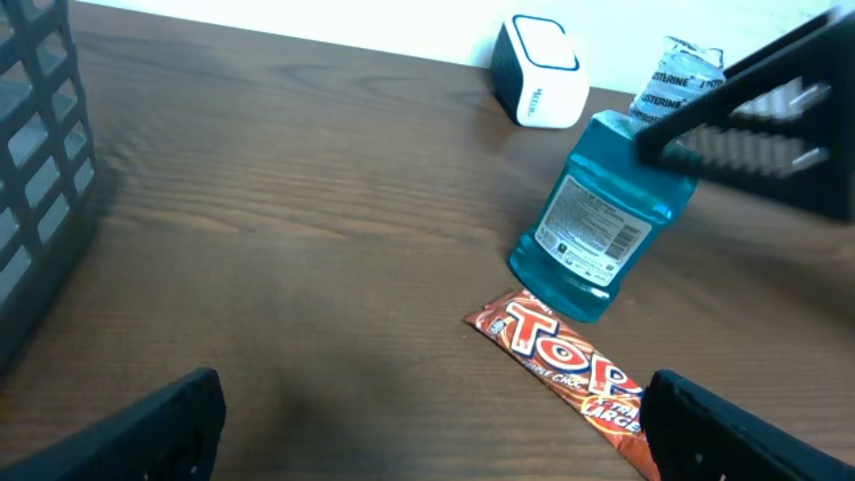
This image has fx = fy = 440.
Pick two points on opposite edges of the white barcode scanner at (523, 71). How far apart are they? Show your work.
Actual span ≈ 11.5 cm
Opposite edges: (490, 71), (585, 71)
Span in the image = 585 − 490 = 95 px
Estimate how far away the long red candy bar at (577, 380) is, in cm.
27.8
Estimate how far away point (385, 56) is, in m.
0.559
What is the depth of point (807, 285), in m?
0.406
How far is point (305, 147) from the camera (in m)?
0.386
